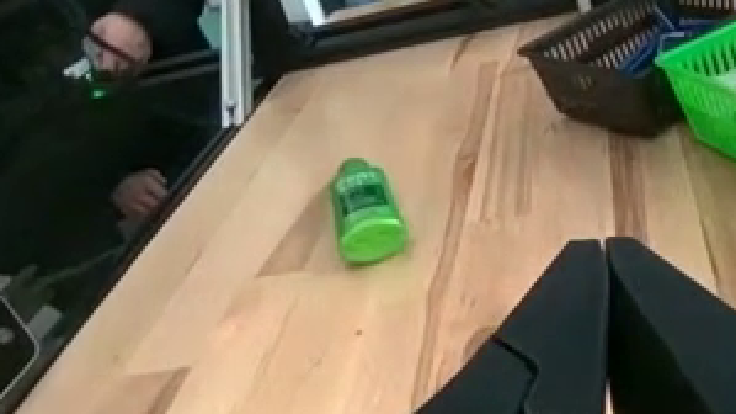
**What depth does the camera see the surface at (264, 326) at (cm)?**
46.1 cm

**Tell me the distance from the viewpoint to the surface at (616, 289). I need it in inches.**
3.4 in

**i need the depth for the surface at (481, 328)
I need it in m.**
0.392 m

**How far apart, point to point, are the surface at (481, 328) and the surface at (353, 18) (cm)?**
56.5 cm

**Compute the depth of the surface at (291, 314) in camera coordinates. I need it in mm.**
463 mm

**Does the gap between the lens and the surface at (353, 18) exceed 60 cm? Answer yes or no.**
Yes

